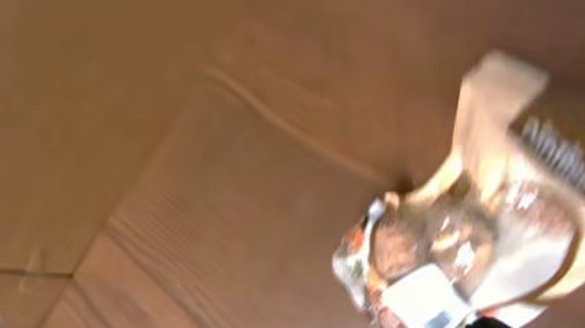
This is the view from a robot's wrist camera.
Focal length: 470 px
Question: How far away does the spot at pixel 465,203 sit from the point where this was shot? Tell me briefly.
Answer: I'd estimate 34.7 cm.

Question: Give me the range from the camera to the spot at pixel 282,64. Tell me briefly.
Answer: The spot at pixel 282,64 sits about 45.5 cm away.

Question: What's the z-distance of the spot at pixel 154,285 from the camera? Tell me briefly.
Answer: It's about 43.9 cm away.

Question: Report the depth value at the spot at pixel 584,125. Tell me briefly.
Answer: Close to 34.4 cm.

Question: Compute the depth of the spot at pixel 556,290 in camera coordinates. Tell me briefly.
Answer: 34.0 cm.

